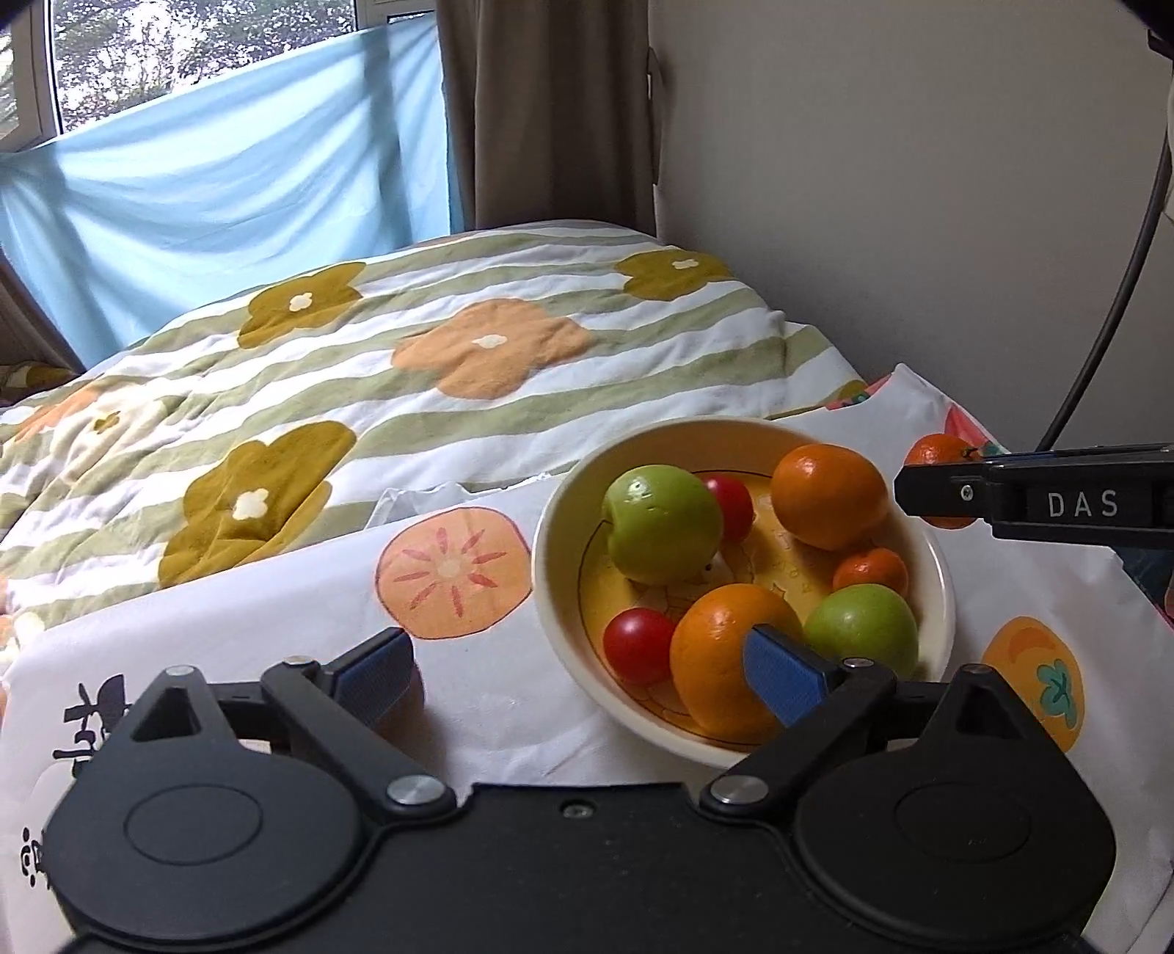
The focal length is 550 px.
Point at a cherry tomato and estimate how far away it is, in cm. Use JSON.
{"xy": [637, 637], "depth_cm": 21.5}
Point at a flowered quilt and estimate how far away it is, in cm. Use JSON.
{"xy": [478, 359], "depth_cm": 76.3}
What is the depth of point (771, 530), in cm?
28.4
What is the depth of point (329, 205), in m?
1.19
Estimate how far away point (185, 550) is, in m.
0.55
